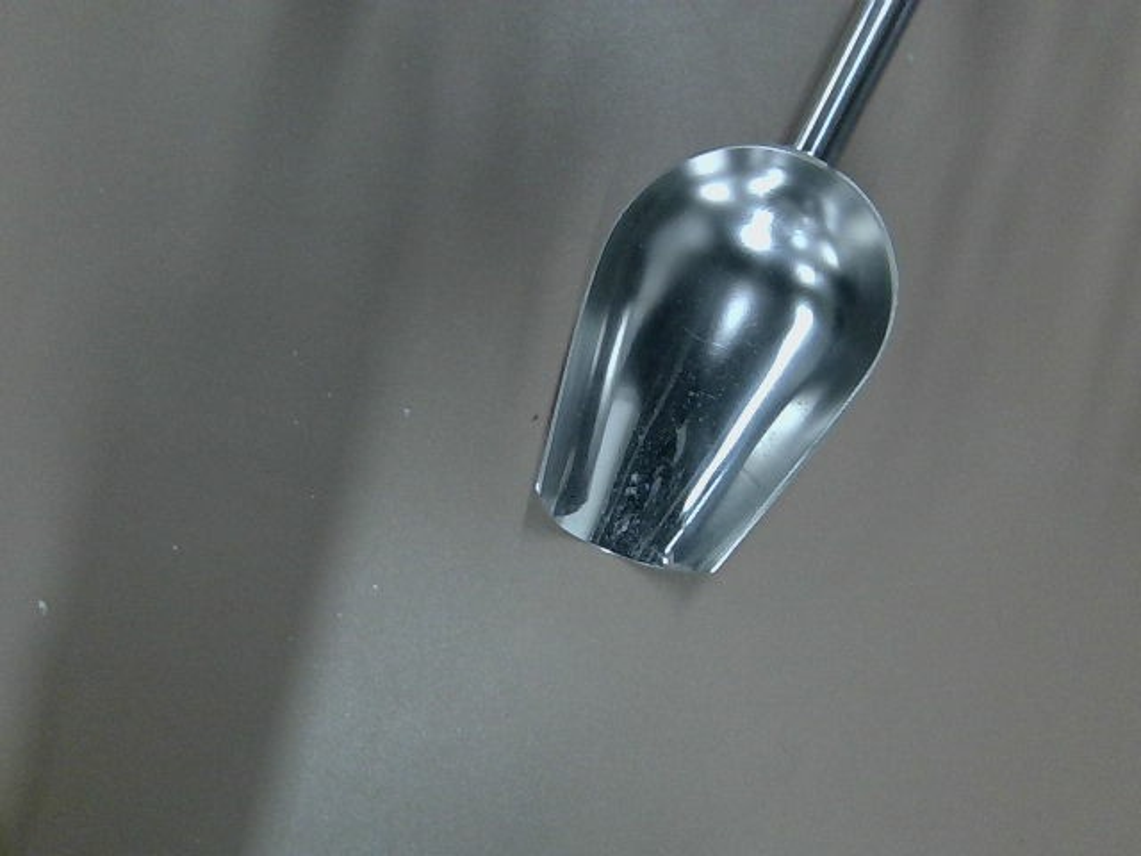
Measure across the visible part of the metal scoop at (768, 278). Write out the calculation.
Actual span ≈ 9.3 cm
Edges: (619, 222), (889, 324)
Span in pixels = sqrt((889 - 619)^2 + (324 - 222)^2) = 289 px
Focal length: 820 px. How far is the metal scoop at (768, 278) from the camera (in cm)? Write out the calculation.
Distance = focal length * actual span / span in pixels = 820 * 9.3 / 289 = 26.4 cm
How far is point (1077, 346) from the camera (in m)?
0.316
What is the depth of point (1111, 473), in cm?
32.2
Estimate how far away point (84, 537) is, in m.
0.284
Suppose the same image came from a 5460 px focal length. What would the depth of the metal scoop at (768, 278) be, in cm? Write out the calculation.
Distance = focal length * actual span / span in pixels = 5460 * 9.3 / 289 = 175.7 cm
